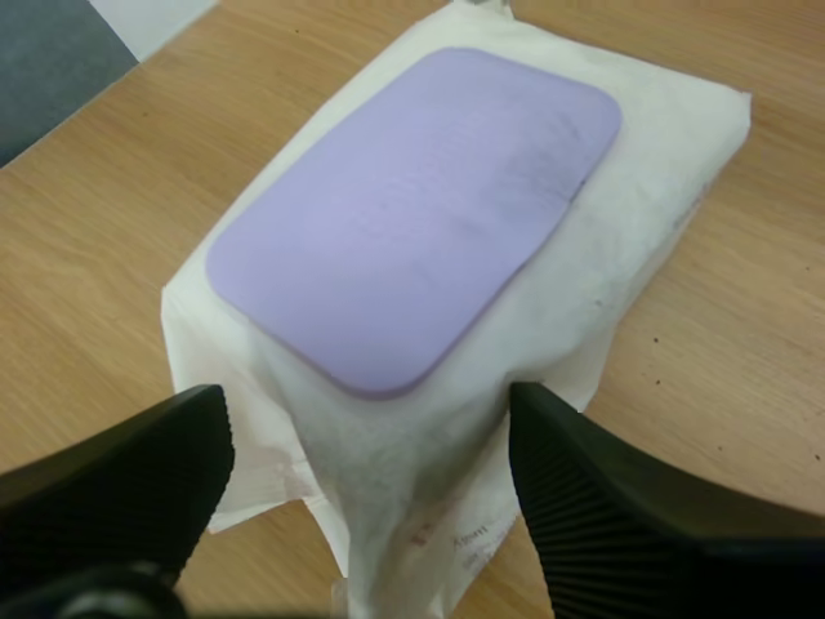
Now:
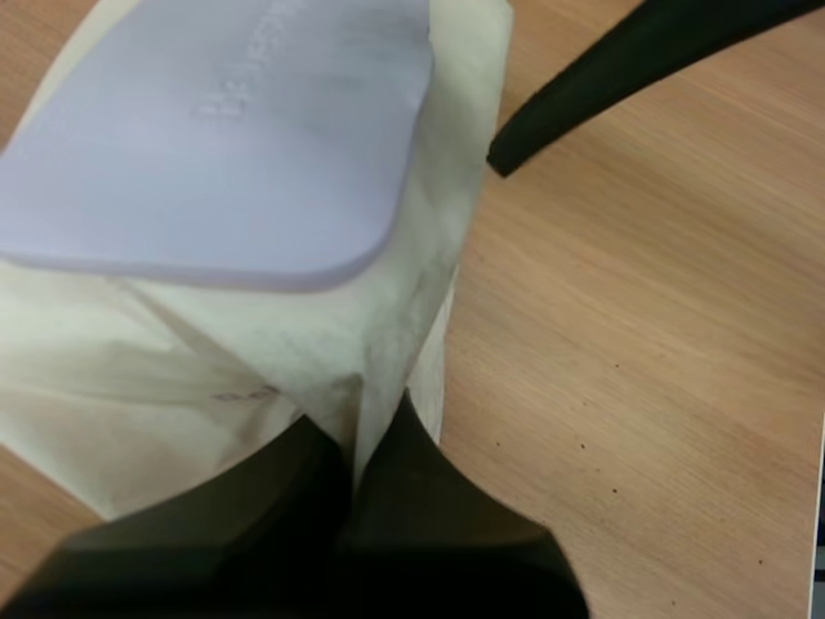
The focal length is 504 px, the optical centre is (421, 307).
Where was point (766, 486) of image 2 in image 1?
out of view
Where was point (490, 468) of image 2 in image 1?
[712, 470]
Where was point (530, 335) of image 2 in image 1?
[751, 341]
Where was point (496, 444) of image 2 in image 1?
[718, 447]
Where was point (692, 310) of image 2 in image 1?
out of view
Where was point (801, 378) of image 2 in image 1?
out of view
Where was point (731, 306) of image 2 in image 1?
out of view
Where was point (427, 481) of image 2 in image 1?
on the gripper
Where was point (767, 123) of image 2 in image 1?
out of view
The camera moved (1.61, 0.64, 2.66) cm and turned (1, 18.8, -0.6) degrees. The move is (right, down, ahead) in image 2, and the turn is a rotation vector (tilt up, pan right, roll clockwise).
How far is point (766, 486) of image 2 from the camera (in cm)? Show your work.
In image 1: out of view, so can't triangulate
Depth by eye ≈ 17.6 cm
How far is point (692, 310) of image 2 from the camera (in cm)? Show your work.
In image 1: out of view, so can't triangulate
Depth by eye ≈ 20.7 cm
